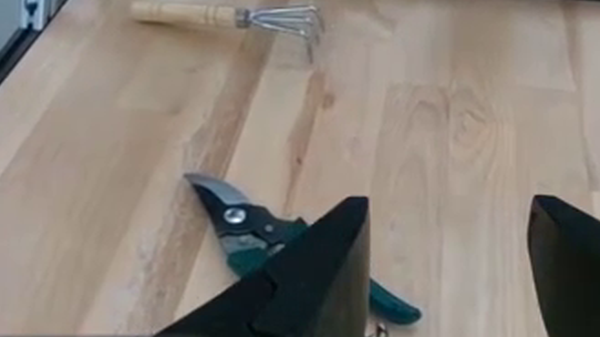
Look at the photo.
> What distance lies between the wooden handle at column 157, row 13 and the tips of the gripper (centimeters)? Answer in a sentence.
The wooden handle at column 157, row 13 lies roughly 42.8 cm from the fingertips.
